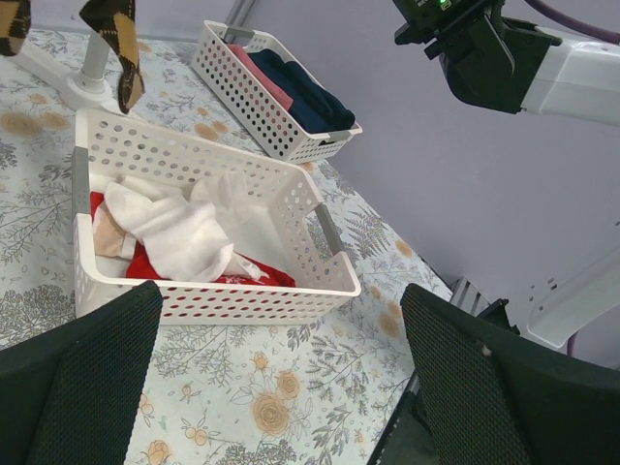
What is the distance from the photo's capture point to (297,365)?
463 mm

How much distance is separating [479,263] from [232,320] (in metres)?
0.593

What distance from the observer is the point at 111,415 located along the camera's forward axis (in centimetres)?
10.4

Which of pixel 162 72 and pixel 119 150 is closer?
pixel 119 150

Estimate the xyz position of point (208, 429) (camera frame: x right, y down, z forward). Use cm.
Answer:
(-8.9, 17.3, 35.7)

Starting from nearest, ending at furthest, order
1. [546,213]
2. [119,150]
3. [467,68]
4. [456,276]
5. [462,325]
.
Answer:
[462,325], [467,68], [119,150], [546,213], [456,276]

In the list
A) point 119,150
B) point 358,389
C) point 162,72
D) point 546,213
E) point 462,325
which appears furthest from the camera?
point 546,213

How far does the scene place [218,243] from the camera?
0.446m

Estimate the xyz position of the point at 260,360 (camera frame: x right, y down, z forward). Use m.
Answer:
(-0.053, 0.136, 0.436)

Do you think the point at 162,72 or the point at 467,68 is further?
the point at 162,72

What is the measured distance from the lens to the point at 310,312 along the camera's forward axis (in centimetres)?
47.6

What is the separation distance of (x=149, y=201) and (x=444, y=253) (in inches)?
24.73

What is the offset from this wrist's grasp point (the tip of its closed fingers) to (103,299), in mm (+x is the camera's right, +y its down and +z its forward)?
(-153, 33, 169)

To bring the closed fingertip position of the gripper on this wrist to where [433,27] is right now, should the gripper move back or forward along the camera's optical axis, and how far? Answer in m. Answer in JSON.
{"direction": "forward", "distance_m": 0.171}

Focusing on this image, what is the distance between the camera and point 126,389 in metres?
0.113

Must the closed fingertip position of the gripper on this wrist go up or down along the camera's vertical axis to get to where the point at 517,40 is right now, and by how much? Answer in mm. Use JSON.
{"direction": "up", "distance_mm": 158}

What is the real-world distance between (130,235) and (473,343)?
392mm

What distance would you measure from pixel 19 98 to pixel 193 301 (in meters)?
0.337

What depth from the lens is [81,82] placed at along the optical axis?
0.499 meters

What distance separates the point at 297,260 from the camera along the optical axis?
1.812 ft

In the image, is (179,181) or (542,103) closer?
(542,103)

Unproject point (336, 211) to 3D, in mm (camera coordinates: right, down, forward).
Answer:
(46, -36, 730)

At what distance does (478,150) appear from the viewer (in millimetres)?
788

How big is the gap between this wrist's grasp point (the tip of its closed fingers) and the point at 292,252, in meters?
0.413

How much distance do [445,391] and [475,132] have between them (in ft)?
2.481

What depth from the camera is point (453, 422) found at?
10.6cm

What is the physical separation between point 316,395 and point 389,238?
397 millimetres
